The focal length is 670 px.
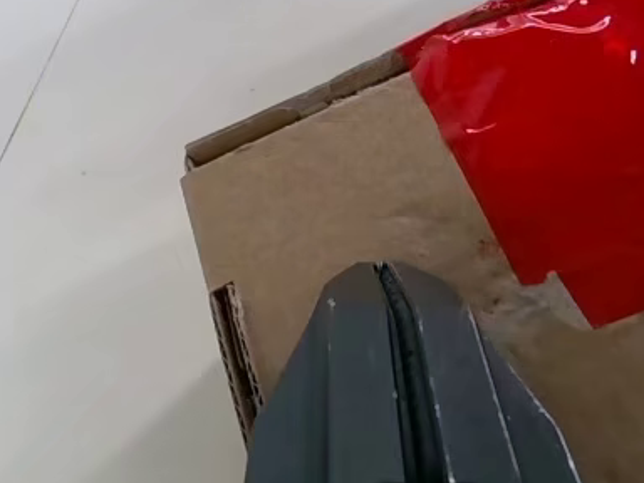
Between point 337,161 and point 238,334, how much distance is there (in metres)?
0.04

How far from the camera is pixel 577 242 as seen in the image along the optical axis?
0.10 m

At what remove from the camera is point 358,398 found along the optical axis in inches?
2.52

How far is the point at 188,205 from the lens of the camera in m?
0.12

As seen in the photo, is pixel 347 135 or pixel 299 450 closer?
pixel 299 450

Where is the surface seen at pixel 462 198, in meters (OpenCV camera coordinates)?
(0.022, -0.007, 0.106)

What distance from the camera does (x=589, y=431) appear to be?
0.08 metres

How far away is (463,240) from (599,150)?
1.01 inches

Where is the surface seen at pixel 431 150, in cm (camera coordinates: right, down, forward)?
(1.9, -1.6, 11.3)

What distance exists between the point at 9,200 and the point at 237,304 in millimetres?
149

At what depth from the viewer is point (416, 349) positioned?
2.78 inches

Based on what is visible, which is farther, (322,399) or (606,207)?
(606,207)

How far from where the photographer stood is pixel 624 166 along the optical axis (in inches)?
3.91

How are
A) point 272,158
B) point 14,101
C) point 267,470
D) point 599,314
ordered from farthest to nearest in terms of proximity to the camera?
1. point 14,101
2. point 272,158
3. point 599,314
4. point 267,470

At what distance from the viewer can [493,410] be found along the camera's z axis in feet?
0.21

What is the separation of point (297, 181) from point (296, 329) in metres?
0.03

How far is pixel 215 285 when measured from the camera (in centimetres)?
11.3

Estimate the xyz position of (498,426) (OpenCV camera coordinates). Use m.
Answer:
(0.017, 0.018, 0.062)

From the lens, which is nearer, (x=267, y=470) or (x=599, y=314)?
(x=267, y=470)

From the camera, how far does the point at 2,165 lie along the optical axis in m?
0.24

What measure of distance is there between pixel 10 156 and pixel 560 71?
0.20m

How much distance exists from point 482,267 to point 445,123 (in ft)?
0.10

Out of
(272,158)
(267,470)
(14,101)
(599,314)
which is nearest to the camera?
(267,470)
